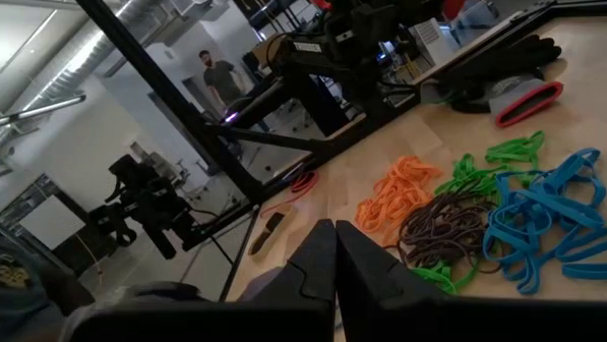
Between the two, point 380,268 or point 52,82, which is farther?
point 52,82

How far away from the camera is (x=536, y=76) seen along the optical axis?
18.54 inches

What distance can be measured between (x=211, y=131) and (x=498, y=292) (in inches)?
26.45

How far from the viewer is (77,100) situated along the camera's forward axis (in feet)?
13.767

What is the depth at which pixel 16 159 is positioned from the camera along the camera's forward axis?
436.0 centimetres

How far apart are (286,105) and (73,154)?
173.13 inches

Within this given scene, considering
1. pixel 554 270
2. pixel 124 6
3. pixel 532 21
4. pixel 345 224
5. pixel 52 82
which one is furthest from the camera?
pixel 52 82

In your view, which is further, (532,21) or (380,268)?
(532,21)

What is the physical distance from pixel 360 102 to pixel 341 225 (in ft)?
2.148

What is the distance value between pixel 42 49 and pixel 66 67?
0.260 meters

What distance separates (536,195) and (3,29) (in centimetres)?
436.1

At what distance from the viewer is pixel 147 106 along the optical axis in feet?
14.146

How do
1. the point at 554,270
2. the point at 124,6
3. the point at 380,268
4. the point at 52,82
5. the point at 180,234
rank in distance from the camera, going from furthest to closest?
the point at 52,82, the point at 124,6, the point at 180,234, the point at 554,270, the point at 380,268

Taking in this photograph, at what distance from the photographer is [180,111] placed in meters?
0.757

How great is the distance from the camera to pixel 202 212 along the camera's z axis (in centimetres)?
91.2

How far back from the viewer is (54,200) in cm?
450.7

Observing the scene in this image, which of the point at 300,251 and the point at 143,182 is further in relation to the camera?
the point at 143,182

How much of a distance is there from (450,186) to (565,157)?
0.112 meters

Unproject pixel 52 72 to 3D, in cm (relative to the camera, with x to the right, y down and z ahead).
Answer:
(-284.3, -110.8, 370.4)

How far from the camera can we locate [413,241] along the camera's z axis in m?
0.349

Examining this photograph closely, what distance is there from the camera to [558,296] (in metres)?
0.227

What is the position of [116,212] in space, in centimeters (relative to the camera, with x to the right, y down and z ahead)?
(-41.4, 9.1, 72.2)

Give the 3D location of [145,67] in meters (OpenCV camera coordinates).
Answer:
(-0.344, -0.224, 0.716)
